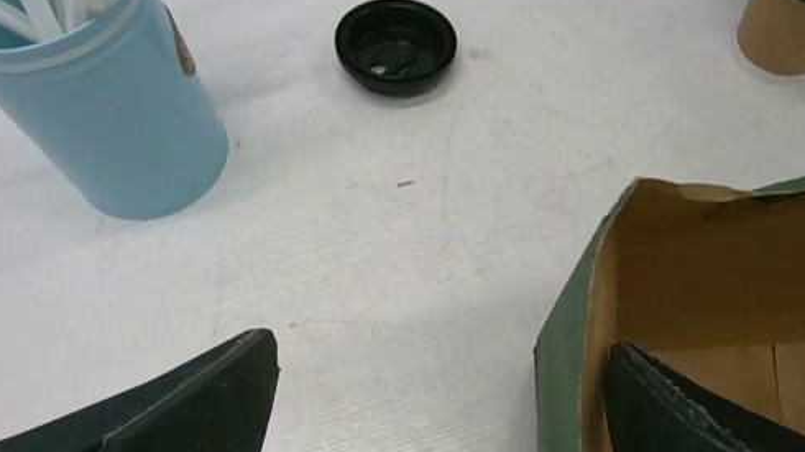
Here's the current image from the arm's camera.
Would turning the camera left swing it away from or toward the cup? toward
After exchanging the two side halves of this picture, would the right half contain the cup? yes
